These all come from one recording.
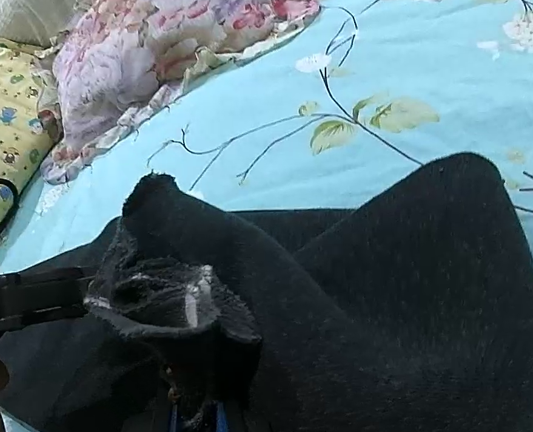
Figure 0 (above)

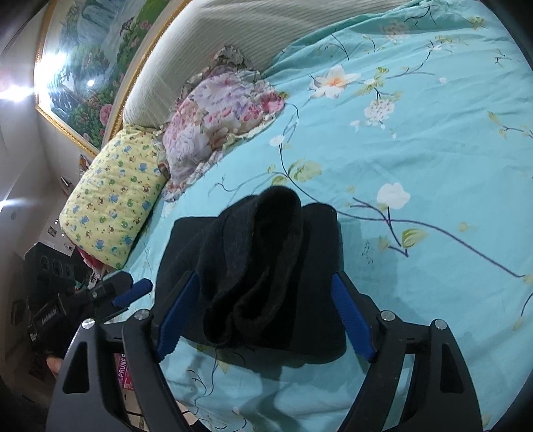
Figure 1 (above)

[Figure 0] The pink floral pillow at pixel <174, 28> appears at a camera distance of 398 mm.
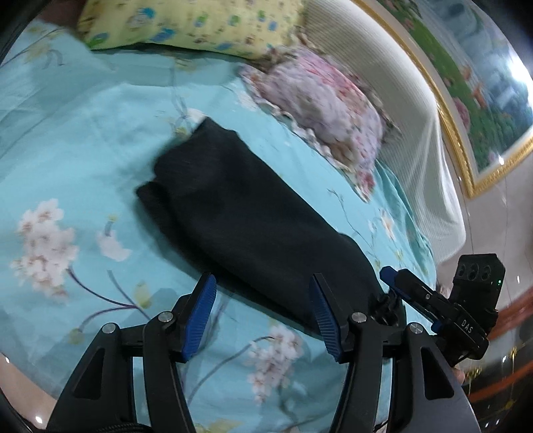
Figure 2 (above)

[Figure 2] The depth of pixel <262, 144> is 290 mm.
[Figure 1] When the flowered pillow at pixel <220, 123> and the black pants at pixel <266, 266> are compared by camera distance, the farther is the flowered pillow.
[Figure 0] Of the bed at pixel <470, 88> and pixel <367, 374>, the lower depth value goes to pixel <367, 374>.
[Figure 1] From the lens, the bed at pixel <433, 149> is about 127 mm away.
